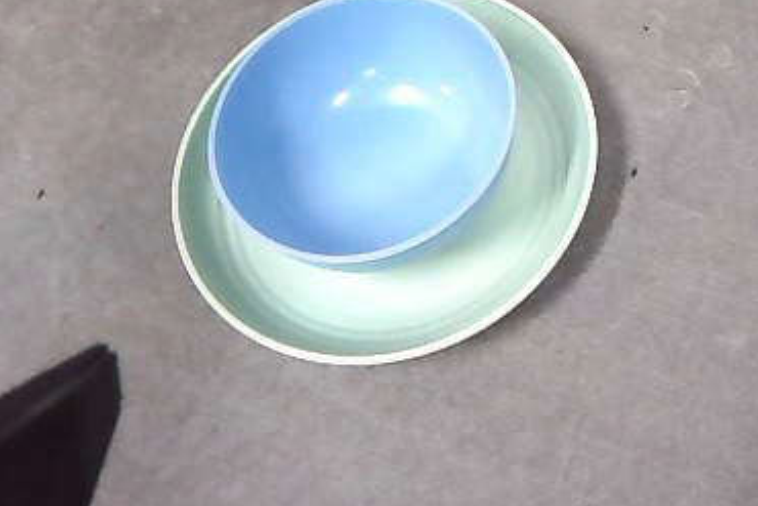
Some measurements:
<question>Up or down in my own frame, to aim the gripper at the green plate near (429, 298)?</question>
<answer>down</answer>
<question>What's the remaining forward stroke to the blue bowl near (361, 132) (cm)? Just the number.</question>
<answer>32.9</answer>
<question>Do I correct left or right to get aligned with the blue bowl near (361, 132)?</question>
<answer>left</answer>
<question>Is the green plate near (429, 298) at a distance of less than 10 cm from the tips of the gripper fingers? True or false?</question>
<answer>False</answer>
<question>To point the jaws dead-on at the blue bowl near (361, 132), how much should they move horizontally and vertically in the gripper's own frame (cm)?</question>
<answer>left: 4.8; down: 8.6</answer>
